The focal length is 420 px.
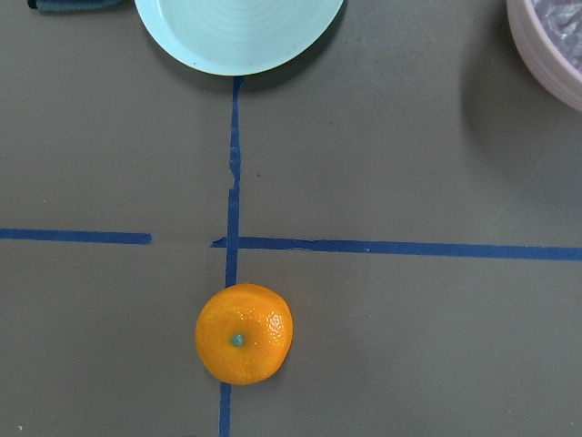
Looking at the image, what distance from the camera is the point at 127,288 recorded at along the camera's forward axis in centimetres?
36.6

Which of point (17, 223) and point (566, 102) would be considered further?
point (17, 223)

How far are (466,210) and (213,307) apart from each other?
211 mm

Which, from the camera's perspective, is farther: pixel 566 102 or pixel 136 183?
pixel 136 183

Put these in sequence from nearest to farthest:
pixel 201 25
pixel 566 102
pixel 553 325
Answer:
pixel 566 102 → pixel 553 325 → pixel 201 25

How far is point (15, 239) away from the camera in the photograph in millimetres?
379

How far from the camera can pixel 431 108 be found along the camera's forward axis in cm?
34.0

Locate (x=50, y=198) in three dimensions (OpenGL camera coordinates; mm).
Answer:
(-217, 16, -376)

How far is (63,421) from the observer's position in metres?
0.370

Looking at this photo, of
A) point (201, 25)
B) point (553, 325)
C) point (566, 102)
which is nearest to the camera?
point (566, 102)

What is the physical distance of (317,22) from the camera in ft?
1.122

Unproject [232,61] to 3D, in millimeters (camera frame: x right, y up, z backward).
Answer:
(-50, 131, -353)

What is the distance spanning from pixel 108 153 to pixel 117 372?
19.2 cm

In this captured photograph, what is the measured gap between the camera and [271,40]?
1.154ft

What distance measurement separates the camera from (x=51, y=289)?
0.374 metres

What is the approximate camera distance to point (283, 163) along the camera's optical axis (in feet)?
1.157

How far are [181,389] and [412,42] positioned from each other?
34.8cm

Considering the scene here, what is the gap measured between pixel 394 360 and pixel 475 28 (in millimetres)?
275

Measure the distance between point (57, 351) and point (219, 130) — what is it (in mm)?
242

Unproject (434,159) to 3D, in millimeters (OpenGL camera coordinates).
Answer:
(114, 46, -339)

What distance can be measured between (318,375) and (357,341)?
4.3 cm

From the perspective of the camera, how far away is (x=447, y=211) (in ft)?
1.104

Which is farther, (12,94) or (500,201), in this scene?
(12,94)
